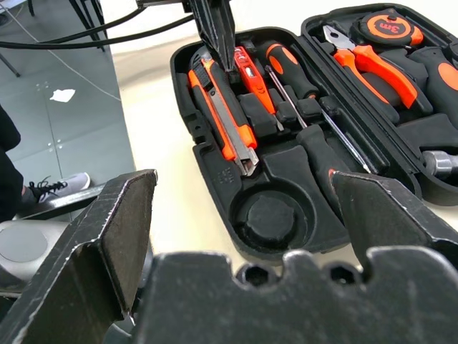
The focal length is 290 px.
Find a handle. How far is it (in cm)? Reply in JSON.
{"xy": [283, 62], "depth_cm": 28.1}
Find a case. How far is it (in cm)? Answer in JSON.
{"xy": [275, 211], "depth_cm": 19.6}
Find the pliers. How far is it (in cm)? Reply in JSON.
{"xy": [353, 57], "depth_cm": 27.3}
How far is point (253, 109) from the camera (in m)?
0.249
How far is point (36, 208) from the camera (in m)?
0.850
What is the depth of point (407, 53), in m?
0.286
